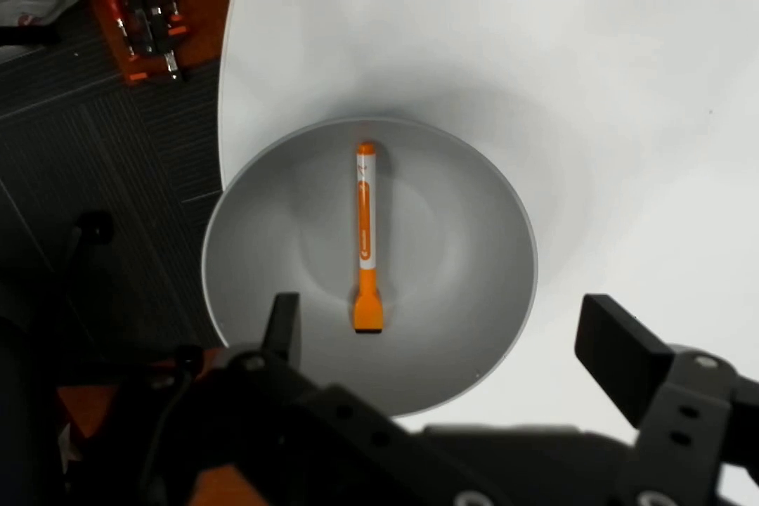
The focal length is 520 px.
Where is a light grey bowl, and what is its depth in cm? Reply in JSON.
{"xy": [470, 267], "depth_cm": 31.4}
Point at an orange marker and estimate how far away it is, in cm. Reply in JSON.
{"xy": [367, 225], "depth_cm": 30.9}
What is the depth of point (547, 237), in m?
0.320
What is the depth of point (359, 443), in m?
0.083
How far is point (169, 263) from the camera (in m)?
1.141
